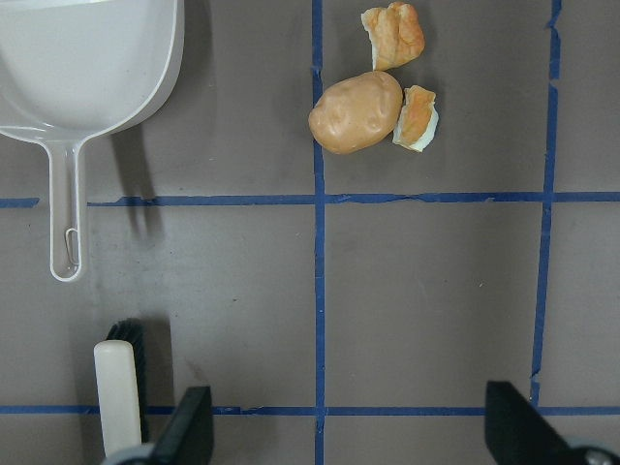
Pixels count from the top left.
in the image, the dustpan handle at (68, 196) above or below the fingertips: above
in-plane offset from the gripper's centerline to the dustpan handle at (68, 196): left 23 centimetres, up 6 centimetres
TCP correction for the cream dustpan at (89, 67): left 24 centimetres, up 19 centimetres
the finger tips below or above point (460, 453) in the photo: above
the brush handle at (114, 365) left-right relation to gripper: left
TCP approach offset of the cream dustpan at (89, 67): 32 centimetres
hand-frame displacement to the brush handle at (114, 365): left 21 centimetres, down 11 centimetres, forward 28 centimetres
